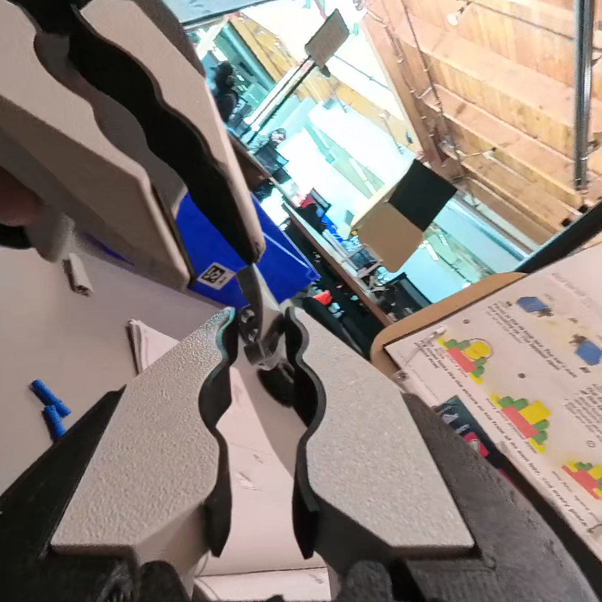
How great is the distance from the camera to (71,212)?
0.318 feet

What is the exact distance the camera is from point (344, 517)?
64mm

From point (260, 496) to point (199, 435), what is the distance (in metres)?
0.199

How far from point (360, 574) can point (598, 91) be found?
557.4cm

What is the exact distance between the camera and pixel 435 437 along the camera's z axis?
83 millimetres

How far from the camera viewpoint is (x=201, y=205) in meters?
0.122

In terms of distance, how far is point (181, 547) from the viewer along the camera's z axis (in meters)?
0.063

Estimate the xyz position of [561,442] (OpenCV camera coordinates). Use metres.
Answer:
(0.248, 0.142, 0.412)

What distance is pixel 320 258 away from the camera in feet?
7.904

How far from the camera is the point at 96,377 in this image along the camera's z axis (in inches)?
9.24

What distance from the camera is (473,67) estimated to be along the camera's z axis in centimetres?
544.4

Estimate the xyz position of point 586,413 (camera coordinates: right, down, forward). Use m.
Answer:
(0.278, 0.117, 0.427)

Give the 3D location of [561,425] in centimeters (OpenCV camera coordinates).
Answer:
(25.2, 12.8, 42.2)

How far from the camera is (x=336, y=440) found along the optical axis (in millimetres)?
80
